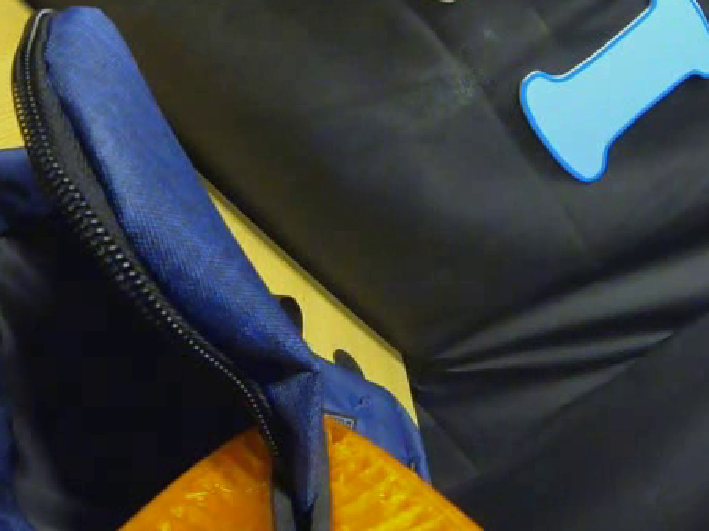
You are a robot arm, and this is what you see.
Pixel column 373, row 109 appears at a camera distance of 0.51 metres.
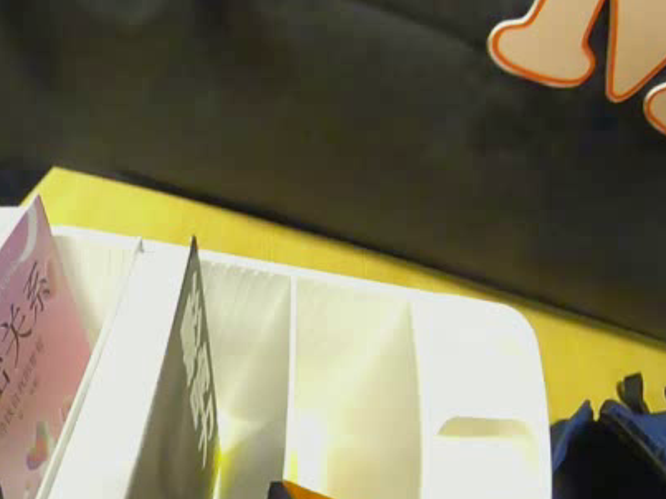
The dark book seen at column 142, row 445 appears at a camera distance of 0.15 metres.
